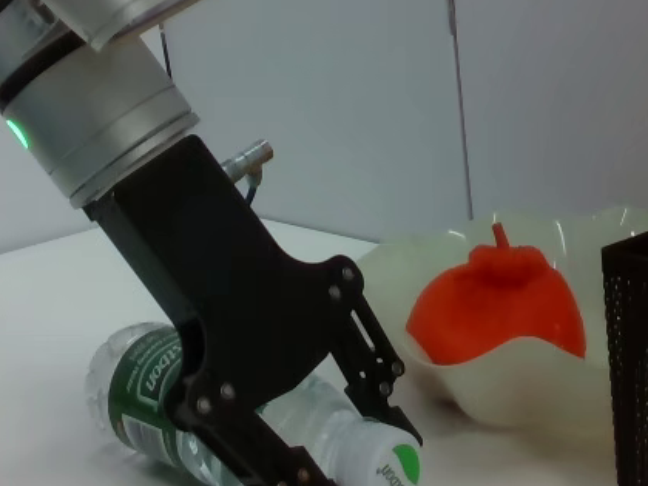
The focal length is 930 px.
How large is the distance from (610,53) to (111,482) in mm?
354

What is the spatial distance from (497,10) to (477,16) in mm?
17

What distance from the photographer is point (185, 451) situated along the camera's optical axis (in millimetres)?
377

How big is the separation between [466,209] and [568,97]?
4.84 inches

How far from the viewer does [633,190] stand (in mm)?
550

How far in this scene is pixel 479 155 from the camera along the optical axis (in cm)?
63.6

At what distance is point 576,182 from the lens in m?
0.581

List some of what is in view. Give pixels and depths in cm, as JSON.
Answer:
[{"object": "orange", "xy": [497, 306], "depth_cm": 44.5}, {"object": "cap", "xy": [388, 475], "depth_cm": 33.2}, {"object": "pale fruit plate", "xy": [528, 389], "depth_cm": 40.0}]

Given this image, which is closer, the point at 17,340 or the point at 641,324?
the point at 641,324

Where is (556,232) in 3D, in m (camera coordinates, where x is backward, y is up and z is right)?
(-0.559, 0.007, 0.137)

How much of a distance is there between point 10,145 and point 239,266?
0.627 metres

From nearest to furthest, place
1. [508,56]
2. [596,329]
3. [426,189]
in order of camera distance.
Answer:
[596,329]
[508,56]
[426,189]

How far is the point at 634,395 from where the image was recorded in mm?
328

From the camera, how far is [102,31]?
253mm

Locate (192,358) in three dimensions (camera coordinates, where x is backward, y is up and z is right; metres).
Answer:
(-0.306, -0.038, -0.043)

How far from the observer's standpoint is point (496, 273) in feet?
1.473

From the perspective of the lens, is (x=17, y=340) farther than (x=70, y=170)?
Yes

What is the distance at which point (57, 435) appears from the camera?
488 millimetres
